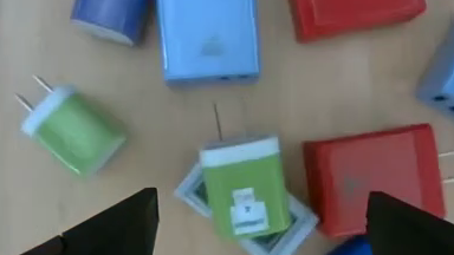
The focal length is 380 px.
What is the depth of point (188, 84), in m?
0.186
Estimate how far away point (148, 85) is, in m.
0.197
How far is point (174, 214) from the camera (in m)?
0.197
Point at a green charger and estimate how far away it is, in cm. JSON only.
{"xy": [70, 128], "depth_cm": 16.8}
